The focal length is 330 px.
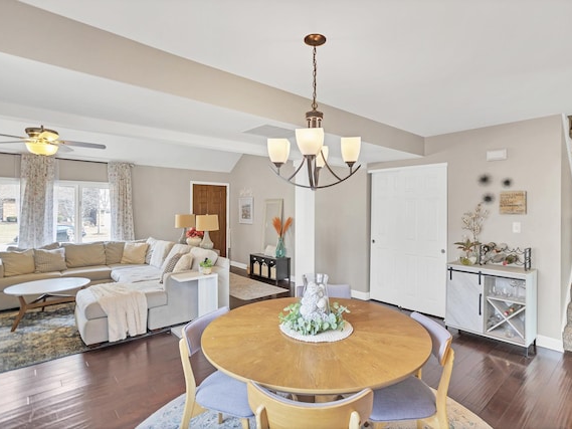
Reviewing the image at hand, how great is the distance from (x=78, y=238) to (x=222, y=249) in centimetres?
316

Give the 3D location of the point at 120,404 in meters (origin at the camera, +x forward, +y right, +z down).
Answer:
(2.48, -1.23, 1.41)

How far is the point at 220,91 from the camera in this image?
2420 millimetres

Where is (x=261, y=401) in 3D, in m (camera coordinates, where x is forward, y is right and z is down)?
(1.33, -0.10, 0.75)

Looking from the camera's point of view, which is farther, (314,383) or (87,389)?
(87,389)

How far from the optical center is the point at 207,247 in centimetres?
545

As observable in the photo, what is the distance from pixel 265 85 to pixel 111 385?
275 cm

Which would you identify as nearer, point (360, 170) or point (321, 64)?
point (321, 64)

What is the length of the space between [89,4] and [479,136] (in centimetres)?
399

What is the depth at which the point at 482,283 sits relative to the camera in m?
3.58

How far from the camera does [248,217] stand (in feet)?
26.2

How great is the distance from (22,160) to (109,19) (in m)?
5.27

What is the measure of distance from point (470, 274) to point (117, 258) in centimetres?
562

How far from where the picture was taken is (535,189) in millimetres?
3510

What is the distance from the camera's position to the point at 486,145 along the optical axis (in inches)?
152

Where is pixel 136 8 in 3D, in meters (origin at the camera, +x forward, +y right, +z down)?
(1.69, -0.76, -1.04)

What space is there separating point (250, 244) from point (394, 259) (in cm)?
396

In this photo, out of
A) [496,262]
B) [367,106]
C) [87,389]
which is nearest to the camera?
[87,389]

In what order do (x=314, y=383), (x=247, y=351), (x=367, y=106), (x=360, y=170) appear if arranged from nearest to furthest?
(x=314, y=383)
(x=247, y=351)
(x=367, y=106)
(x=360, y=170)

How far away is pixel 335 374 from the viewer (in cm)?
148

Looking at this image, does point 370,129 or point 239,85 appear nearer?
point 239,85

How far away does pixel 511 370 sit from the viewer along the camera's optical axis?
298 centimetres

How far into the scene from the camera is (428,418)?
5.65ft
